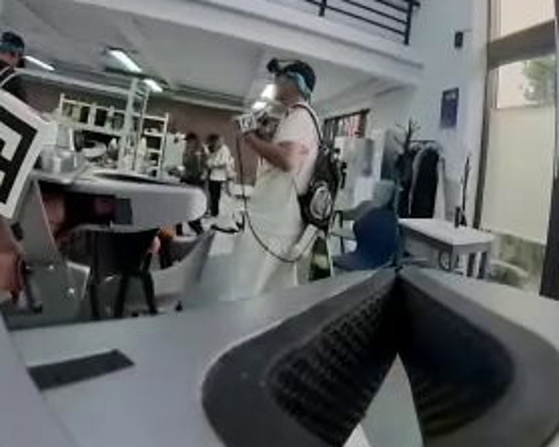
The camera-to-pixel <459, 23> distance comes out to 8.3 ft.
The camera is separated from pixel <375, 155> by 12.8 ft.
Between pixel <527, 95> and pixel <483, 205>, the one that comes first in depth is pixel <527, 95>.
